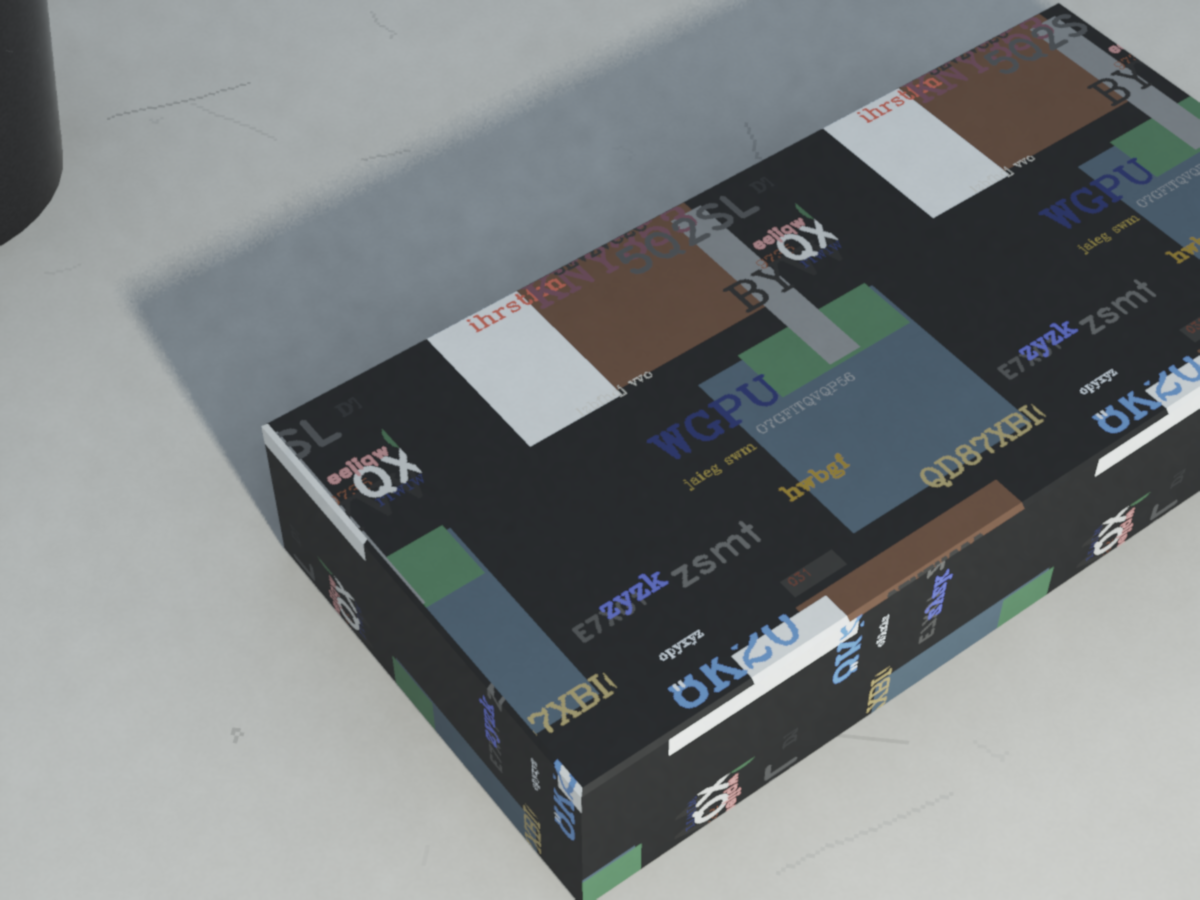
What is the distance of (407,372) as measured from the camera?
1.183 ft

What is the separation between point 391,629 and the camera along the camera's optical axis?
348 millimetres

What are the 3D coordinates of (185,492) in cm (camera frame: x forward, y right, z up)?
(38.9, -7.5, -0.8)

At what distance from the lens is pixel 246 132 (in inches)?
17.75

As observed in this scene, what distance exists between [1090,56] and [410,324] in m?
0.140

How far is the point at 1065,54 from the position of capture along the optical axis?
1.355 feet

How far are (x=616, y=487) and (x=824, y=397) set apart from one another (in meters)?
0.039

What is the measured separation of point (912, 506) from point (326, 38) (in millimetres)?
195

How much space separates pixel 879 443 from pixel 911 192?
0.060 meters

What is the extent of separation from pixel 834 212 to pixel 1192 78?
0.393 feet

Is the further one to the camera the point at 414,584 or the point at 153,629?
the point at 153,629

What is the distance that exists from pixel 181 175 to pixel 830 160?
0.137 metres

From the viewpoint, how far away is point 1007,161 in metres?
0.394

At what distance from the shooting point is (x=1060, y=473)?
34.6 centimetres

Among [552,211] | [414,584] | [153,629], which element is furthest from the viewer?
[552,211]

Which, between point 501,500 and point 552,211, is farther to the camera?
point 552,211

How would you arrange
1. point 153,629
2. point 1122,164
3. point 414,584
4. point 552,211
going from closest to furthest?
point 414,584, point 153,629, point 1122,164, point 552,211

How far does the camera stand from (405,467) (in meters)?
0.347

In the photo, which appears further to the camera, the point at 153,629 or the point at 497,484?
the point at 153,629

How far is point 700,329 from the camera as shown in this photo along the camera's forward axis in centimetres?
36.7

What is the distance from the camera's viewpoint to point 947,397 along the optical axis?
1.170 feet

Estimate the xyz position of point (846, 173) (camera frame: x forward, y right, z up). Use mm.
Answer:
(392, 45, 50)

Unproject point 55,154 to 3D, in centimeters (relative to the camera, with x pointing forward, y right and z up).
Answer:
(43.4, -11.0, 5.9)
